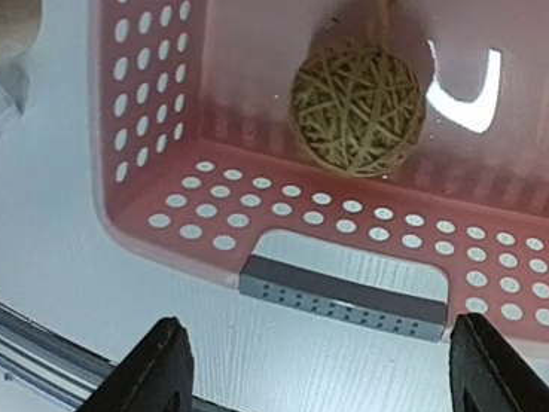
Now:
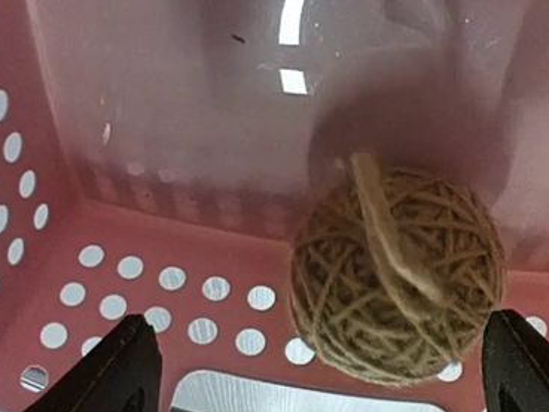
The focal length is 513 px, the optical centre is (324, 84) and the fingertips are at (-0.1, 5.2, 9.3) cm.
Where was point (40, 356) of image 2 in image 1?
[165, 210]
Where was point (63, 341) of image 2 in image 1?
[182, 204]
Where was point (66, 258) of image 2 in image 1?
[187, 164]
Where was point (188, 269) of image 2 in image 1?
[273, 180]
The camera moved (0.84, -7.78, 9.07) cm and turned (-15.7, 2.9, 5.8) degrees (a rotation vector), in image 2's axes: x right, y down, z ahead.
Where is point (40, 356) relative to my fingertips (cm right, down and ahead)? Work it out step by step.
Match in image 1: (165, 210)
Lens distortion: too large to triangulate
Depth ≈ 12.2 cm
Right of the camera ≈ -8.5 cm
Down from the camera ≈ 8.1 cm
From the fingertips = (right, down, depth) − fingertips = (-8.5, 8.1, 12.2) − (-0.1, 5.2, 9.3) = (-8.4, 2.9, 2.9) cm
Between the fingers? no
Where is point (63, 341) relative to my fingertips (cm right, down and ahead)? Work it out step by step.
Match in image 1: (182, 204)
Lens distortion: too large to triangulate
Depth ≈ 12.7 cm
Right of the camera ≈ -7.9 cm
Down from the camera ≈ 7.7 cm
From the fingertips = (right, down, depth) − fingertips = (-7.9, 7.7, 12.7) − (-0.1, 5.2, 9.3) = (-7.8, 2.5, 3.4) cm
Between the fingers? no
